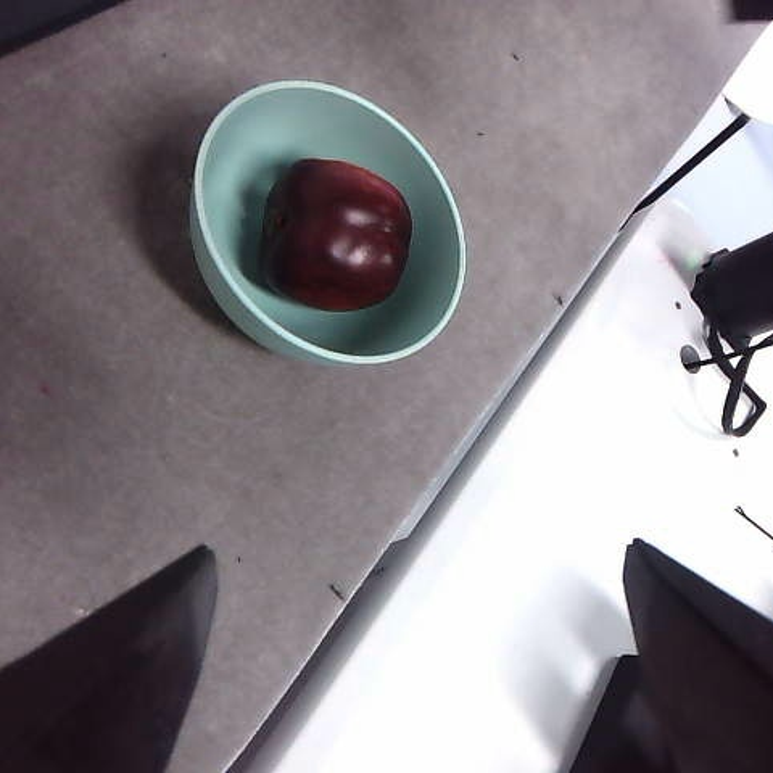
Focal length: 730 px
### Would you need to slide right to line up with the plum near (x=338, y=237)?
no

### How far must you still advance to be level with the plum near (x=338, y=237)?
18.7 centimeters more.

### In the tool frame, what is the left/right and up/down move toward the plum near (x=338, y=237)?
You'd move 3.4 centimeters left and 2.5 centimeters up.

